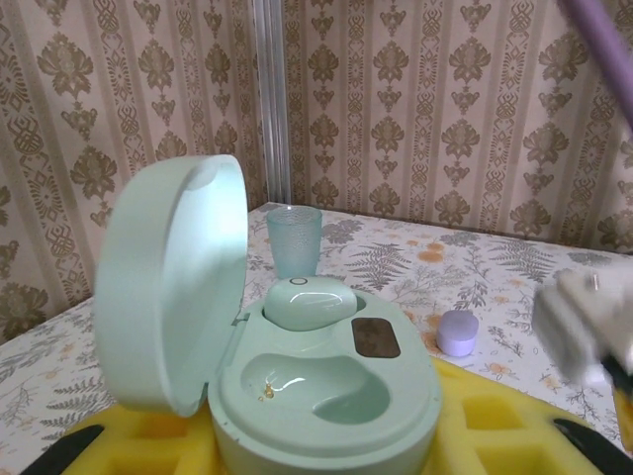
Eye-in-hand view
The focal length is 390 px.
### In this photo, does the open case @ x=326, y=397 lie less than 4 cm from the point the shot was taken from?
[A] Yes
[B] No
B

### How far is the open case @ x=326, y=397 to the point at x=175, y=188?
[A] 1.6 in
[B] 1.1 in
A

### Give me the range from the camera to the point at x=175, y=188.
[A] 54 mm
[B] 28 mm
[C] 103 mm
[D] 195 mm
A

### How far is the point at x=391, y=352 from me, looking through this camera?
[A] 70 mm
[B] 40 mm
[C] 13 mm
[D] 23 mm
A

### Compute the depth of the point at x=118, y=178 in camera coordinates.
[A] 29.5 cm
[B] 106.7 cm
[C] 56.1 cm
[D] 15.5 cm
C

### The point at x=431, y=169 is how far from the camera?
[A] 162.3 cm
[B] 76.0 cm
B

